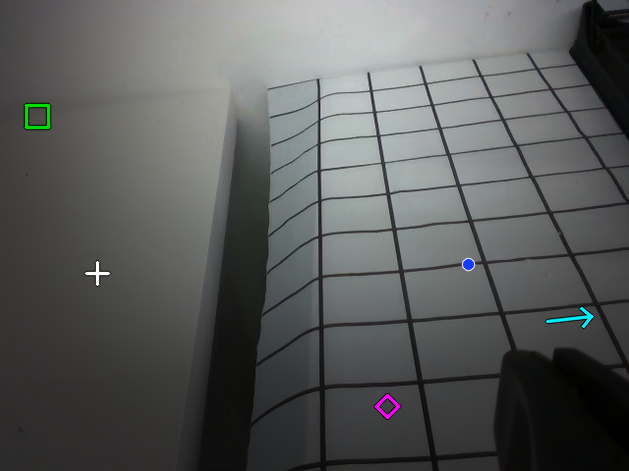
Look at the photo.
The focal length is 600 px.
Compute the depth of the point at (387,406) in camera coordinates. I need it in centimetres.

28.1

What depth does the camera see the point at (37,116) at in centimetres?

57.8

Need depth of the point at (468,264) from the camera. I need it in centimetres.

34.6

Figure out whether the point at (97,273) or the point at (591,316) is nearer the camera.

point at (591,316)

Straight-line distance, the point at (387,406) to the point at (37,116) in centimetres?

46.6

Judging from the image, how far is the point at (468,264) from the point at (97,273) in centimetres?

23.2

